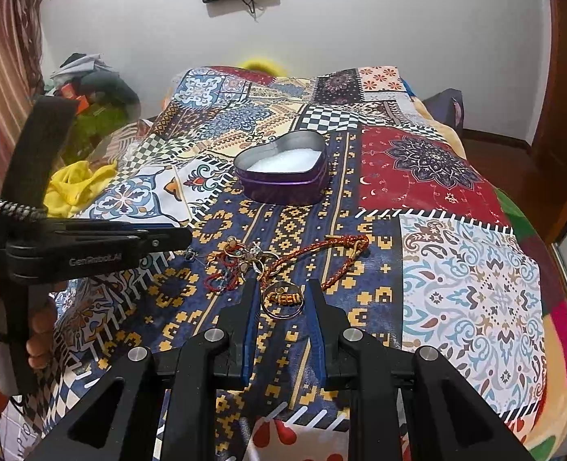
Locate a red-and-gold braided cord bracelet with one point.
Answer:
(327, 253)

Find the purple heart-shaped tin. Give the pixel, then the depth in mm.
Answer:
(282,176), 214 mm

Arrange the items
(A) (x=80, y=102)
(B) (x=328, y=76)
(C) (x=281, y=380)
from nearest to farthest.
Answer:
(C) (x=281, y=380), (B) (x=328, y=76), (A) (x=80, y=102)

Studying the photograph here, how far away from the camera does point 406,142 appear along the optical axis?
272 millimetres

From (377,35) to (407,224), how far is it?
1399 mm

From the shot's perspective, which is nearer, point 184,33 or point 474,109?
point 184,33

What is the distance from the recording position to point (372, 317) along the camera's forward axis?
0.134 metres

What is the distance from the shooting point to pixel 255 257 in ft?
0.633

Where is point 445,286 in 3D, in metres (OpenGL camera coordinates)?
(0.103, -0.036, -0.132)

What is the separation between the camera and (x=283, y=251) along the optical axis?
19.3 centimetres

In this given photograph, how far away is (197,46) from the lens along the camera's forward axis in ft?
3.733

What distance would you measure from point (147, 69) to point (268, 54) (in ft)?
2.684

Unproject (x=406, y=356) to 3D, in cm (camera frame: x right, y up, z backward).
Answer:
(4.1, -4.2, -6.9)

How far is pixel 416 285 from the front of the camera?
139 mm

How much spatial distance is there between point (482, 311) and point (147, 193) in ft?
1.079

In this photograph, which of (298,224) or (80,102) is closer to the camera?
(298,224)

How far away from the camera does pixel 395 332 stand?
0.124 metres

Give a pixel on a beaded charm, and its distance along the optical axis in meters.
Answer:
(284, 300), 0.158 meters

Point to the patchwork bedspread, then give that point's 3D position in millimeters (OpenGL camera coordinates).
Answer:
[468,265], at (126, -24, -136)

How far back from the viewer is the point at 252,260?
19.1cm

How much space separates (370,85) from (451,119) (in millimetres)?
803
